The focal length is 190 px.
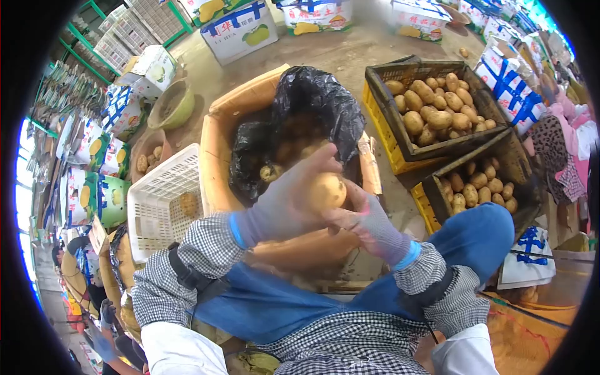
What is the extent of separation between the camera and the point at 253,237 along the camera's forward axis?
0.240 m

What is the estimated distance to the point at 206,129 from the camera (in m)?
0.503

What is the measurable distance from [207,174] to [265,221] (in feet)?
1.053

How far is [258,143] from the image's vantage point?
0.605m

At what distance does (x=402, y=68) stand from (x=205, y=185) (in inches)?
34.01

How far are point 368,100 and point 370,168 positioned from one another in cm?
54.6

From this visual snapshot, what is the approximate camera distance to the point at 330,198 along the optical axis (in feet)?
0.799

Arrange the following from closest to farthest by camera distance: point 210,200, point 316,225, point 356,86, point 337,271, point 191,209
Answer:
point 316,225
point 210,200
point 337,271
point 191,209
point 356,86

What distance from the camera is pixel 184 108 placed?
89.8 centimetres

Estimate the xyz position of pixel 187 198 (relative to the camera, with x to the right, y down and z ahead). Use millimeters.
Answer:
(-594, 54, 788)

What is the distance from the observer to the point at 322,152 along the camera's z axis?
0.233 metres

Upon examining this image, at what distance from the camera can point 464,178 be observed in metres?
0.649

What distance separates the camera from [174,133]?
101.8 cm

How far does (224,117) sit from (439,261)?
687 mm

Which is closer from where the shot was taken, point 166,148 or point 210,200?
point 210,200

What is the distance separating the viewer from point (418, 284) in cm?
22.2

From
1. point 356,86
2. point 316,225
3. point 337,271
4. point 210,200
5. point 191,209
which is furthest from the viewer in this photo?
point 356,86

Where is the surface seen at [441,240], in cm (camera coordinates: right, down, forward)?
(26.2, 10.7, 31.0)

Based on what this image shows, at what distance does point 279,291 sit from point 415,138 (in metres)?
0.728

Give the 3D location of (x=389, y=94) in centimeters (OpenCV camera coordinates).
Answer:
(28.2, -33.6, 59.7)

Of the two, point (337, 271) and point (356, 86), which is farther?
point (356, 86)

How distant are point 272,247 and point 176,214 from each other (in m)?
0.801

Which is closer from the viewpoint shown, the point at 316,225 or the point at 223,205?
the point at 316,225
